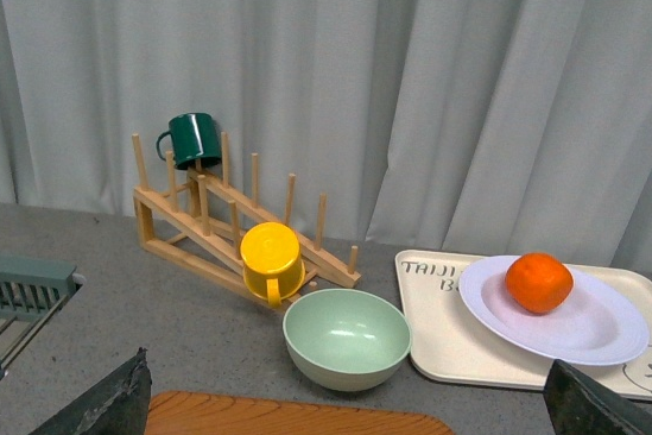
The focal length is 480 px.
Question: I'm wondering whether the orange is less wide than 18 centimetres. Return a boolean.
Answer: true

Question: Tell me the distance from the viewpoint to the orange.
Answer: 59.2 centimetres

